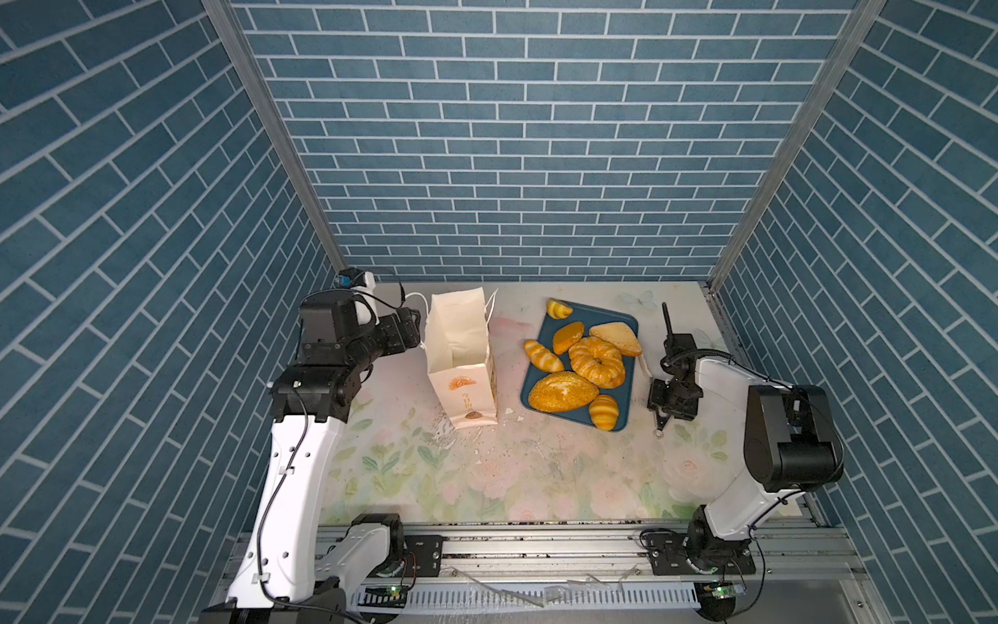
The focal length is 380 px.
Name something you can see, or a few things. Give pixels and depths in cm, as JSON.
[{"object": "small striped croissant", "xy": [604, 411], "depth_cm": 91.0}, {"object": "aluminium base rail", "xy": [494, 573], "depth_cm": 74.3}]
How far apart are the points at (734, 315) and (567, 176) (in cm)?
68.3
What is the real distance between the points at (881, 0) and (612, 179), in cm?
56.3
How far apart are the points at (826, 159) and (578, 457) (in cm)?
85.3
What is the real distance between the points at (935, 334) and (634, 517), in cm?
60.6
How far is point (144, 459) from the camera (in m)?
0.582
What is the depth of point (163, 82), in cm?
61.7
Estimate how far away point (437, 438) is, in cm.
91.3
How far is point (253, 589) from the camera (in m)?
0.362
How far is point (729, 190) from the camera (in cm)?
102.9
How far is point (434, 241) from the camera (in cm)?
116.4
